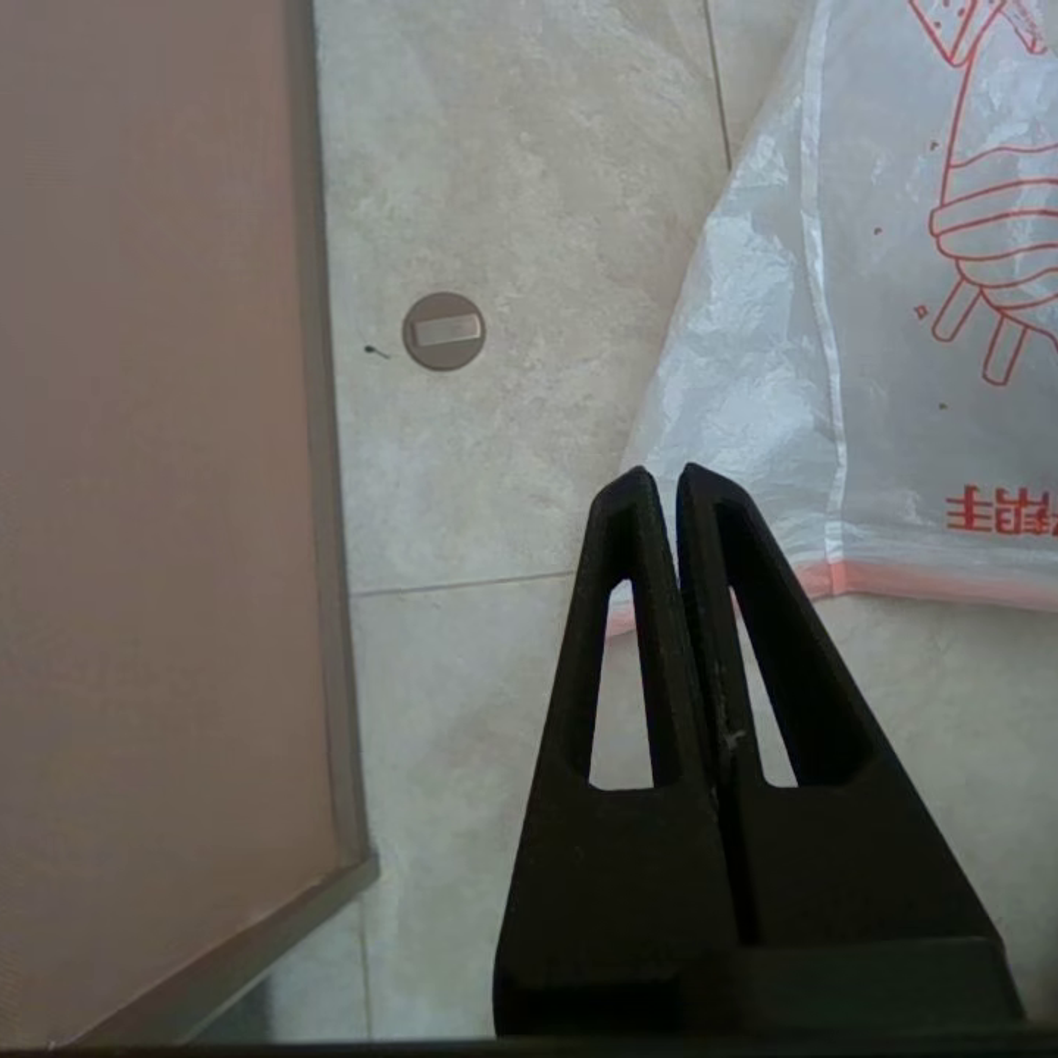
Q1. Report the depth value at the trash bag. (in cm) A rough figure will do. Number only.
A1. 58

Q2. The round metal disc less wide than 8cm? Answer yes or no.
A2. yes

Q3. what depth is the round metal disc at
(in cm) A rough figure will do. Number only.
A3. 70

